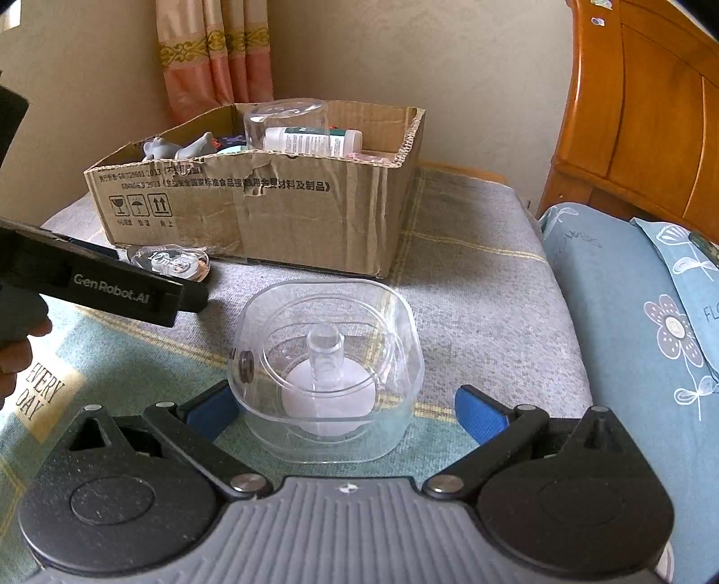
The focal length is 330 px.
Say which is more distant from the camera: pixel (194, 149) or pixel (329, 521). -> pixel (194, 149)
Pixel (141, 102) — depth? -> around 53.6 cm
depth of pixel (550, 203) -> around 63.0 cm
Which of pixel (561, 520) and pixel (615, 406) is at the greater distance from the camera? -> pixel (615, 406)
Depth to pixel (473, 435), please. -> around 11.2 cm
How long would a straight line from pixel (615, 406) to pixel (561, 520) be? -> around 33.6 cm
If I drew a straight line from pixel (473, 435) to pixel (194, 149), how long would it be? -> around 27.7 cm
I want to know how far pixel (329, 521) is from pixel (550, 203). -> around 79.1 cm
